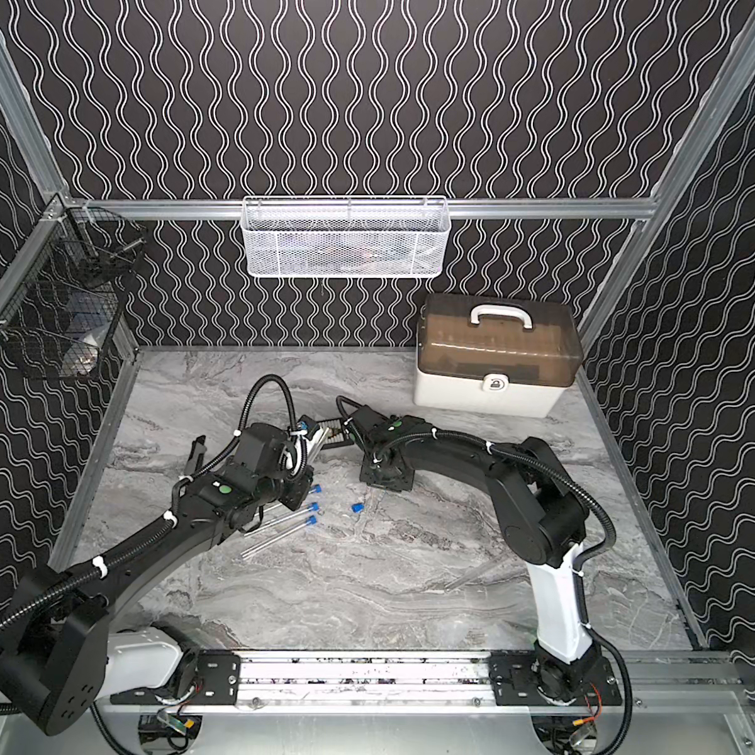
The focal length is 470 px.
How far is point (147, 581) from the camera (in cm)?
49.6
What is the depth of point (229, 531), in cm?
61.7
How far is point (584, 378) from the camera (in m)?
1.245
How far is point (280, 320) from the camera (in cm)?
121.1
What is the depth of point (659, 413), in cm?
96.5
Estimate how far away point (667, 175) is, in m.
0.901
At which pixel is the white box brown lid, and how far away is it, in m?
(475, 354), 0.938 m
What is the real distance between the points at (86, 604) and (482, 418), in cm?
90.3
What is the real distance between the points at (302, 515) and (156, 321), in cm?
64.1
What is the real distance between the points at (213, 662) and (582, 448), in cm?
86.6
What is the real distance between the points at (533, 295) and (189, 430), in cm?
88.7
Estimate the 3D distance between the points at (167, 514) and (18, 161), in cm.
73.9
